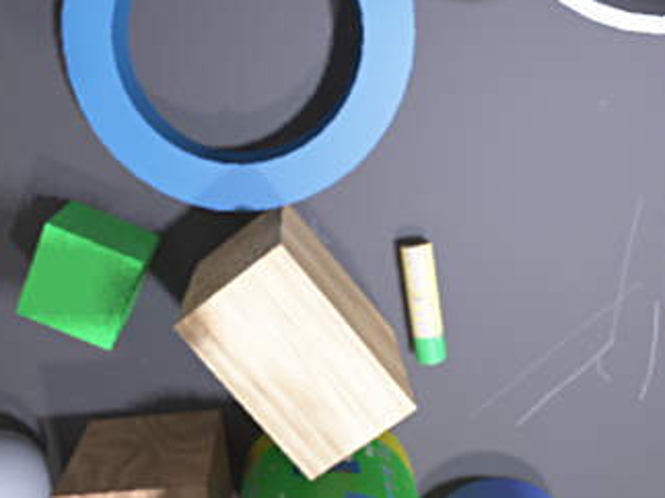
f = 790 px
depth difference (the spot at pixel (x=565, y=470) farther than the block at pixel (x=295, y=340)): 0.085 m.
the battery at pixel (x=423, y=301) depth from viewpoint: 0.278 m.
estimated depth of the spot at pixel (x=219, y=175): 0.248 m.
distance from camera to the spot at pixel (x=136, y=243): 0.260 m.
